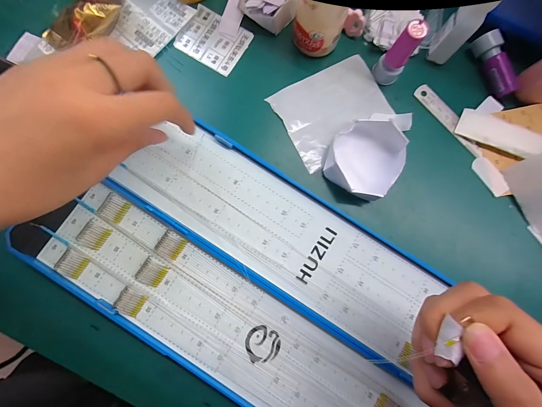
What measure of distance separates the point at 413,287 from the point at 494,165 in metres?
0.137

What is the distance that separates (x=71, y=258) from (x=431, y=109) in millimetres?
346

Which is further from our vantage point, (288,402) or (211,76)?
(211,76)

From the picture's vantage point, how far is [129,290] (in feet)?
0.746

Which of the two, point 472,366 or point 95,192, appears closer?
point 472,366

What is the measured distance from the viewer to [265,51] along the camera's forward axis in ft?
0.886

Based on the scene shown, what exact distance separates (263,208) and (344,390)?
0.537ft

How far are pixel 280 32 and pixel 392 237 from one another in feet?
0.734

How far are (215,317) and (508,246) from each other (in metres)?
0.264

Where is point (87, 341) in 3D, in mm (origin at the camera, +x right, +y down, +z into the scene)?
(-152, 114, 228)

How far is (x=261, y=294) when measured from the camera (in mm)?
234

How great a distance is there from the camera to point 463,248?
246 mm

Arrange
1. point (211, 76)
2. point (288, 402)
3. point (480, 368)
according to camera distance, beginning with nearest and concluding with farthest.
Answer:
1. point (480, 368)
2. point (288, 402)
3. point (211, 76)

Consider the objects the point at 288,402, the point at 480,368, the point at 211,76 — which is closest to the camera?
the point at 480,368

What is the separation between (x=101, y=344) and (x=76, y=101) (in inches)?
7.57

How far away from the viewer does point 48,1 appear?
27.4 centimetres

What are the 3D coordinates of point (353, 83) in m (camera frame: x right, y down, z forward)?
(0.079, -0.116, 0.267)

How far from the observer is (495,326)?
140 millimetres

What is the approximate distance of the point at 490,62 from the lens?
257mm

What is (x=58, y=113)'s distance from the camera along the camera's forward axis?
0.143 metres

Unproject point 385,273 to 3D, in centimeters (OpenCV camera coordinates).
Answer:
(9.9, 6.0, 23.9)

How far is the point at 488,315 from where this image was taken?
143 millimetres

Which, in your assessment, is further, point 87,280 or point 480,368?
point 87,280
